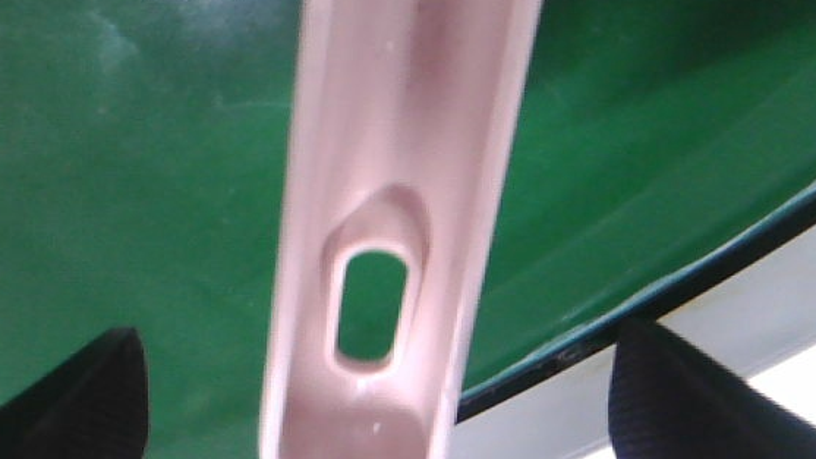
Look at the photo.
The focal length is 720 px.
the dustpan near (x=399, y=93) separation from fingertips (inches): 2
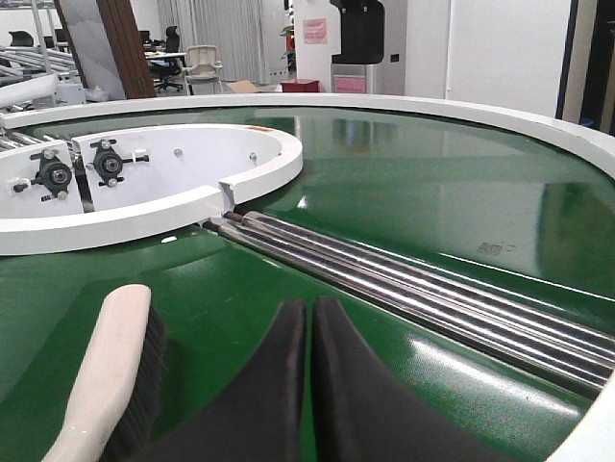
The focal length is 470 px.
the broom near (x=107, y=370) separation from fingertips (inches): 9
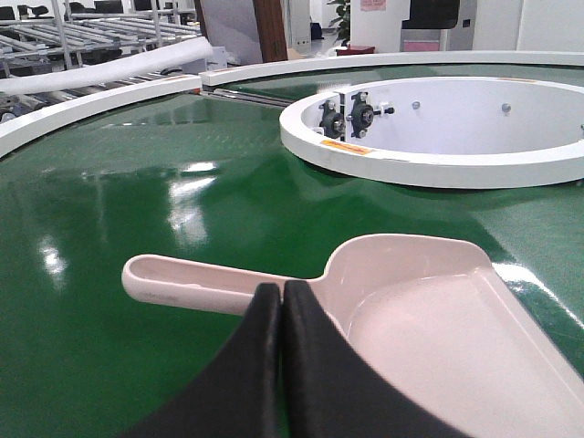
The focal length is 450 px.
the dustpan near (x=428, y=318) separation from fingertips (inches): 10
